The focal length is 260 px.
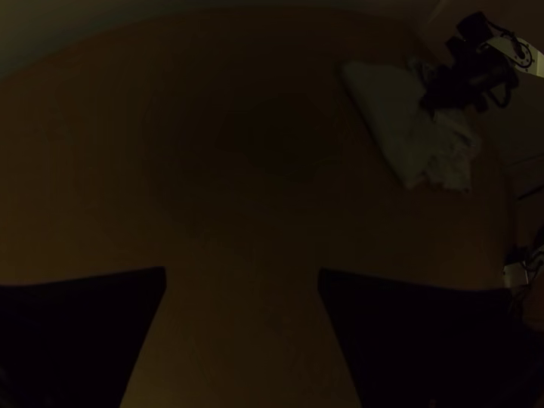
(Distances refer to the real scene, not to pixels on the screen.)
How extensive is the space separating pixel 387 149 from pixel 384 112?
0.223ft

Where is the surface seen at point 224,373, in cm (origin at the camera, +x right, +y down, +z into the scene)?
(-3.6, 14.3, 18.3)

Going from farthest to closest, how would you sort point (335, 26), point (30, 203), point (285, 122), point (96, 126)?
point (335, 26) > point (285, 122) > point (96, 126) > point (30, 203)

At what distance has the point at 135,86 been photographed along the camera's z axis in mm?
245

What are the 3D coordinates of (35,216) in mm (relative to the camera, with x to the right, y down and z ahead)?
(-218, 11, 169)

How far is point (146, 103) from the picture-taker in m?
0.24

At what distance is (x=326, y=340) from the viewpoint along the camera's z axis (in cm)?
22.0

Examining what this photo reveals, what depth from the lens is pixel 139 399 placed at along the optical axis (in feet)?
0.50

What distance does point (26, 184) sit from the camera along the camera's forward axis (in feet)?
0.57

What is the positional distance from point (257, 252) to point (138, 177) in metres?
0.13

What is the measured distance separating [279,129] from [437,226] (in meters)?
0.26

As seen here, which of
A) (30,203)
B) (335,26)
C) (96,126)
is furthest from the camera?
(335,26)

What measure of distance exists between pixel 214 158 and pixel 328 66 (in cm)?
24.8

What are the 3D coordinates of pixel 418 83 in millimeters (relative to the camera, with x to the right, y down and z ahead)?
(311, -248, 440)

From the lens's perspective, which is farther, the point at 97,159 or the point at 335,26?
the point at 335,26

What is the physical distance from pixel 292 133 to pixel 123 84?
204 mm

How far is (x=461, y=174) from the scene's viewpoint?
1.169 ft

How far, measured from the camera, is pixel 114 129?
22.2 centimetres

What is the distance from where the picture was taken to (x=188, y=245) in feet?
0.69

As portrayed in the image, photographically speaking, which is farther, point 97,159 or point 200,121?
point 200,121

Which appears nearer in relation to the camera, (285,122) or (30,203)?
(30,203)

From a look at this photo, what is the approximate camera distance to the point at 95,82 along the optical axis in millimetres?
232

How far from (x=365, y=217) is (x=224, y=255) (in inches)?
6.20
